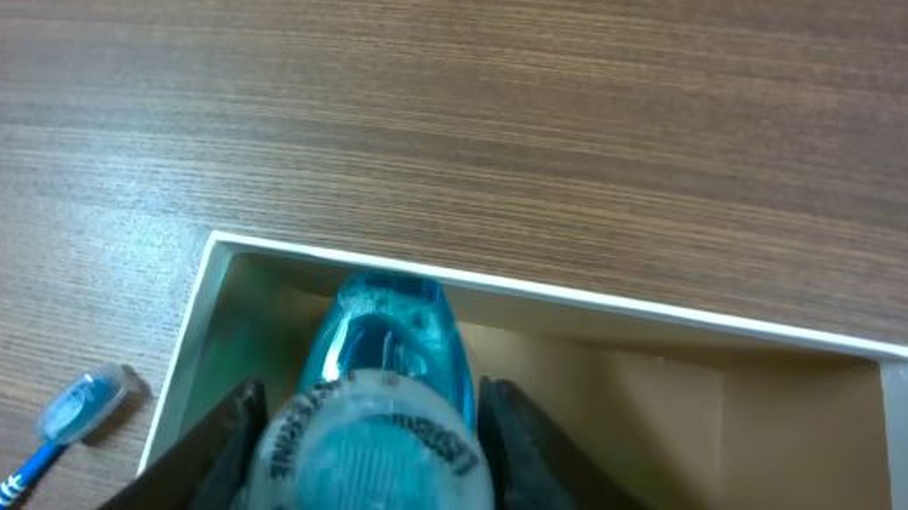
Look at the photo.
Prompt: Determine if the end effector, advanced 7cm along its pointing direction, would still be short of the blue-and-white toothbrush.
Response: yes

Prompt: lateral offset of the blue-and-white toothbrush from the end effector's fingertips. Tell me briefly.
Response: Maybe 12.7cm to the left.

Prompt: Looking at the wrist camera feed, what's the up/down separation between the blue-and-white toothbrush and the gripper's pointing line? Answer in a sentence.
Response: I'd say 10.5cm down.

